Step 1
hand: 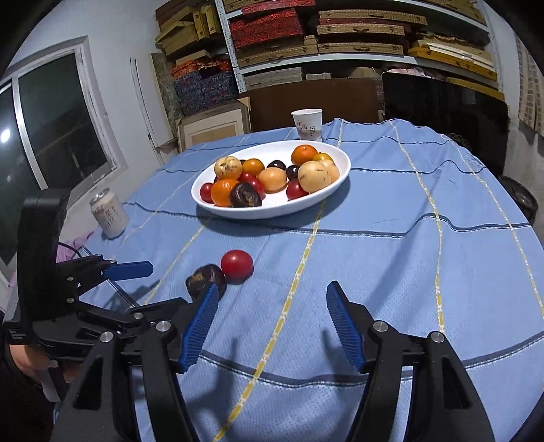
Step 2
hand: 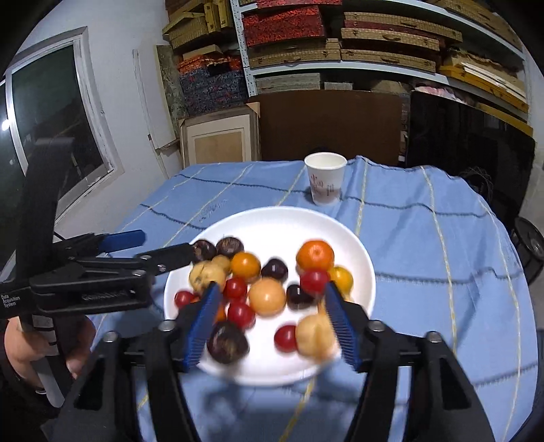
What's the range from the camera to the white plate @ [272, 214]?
Approximately 32.7 cm.
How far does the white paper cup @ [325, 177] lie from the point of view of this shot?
Approximately 32.9 cm.
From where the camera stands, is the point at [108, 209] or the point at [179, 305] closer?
The point at [179, 305].
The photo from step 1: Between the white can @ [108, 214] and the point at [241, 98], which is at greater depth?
The point at [241, 98].
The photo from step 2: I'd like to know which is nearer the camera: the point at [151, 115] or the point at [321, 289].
The point at [321, 289].
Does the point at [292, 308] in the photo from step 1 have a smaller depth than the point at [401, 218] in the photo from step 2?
Yes.
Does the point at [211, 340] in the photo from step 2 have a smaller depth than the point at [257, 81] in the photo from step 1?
Yes.
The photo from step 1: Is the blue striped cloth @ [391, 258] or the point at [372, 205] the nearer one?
The blue striped cloth @ [391, 258].
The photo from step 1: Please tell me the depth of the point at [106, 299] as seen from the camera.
Approximately 21.3 cm.
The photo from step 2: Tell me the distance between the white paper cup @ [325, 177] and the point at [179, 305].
Approximately 28.5 cm.
